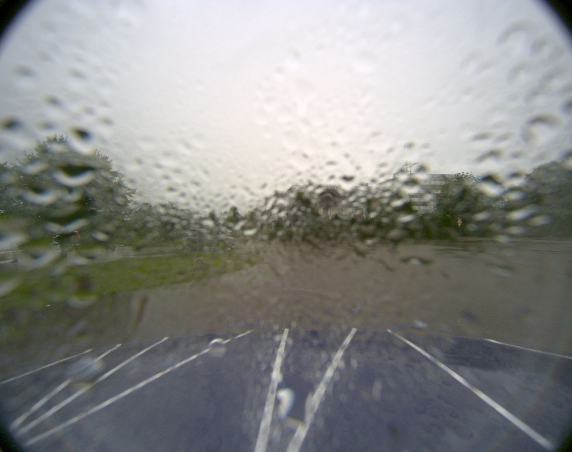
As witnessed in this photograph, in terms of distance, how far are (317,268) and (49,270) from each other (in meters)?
14.8

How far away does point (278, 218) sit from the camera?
41202 millimetres

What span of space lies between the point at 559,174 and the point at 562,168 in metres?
0.94

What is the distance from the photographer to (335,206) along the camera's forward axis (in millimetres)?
47473

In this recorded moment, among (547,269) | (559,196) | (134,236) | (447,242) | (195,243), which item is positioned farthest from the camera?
(559,196)

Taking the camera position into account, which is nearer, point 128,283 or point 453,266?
point 128,283

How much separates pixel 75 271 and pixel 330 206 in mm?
43445

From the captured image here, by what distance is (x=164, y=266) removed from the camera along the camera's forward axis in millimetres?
10907

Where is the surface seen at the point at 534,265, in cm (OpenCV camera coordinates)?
(1028, 153, 834)

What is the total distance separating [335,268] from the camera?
817cm

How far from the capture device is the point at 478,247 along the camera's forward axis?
25782 millimetres

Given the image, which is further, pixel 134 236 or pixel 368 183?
pixel 368 183

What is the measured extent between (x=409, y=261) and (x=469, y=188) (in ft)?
80.5

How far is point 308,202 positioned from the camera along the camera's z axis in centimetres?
2967

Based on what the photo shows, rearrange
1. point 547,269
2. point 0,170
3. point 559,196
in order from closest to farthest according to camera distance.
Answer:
point 0,170 → point 547,269 → point 559,196

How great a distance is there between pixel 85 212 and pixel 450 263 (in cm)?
1651

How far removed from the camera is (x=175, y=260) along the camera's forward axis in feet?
43.3

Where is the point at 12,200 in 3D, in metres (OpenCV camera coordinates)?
(-9.11, -0.92, 6.66)

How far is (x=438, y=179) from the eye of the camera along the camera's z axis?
228 feet

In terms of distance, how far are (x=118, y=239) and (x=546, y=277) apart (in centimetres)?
1556

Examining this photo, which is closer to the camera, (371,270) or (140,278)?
(140,278)

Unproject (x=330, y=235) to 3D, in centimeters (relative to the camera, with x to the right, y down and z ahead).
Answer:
(552, 88, 2572)

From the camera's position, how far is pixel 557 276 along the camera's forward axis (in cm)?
633
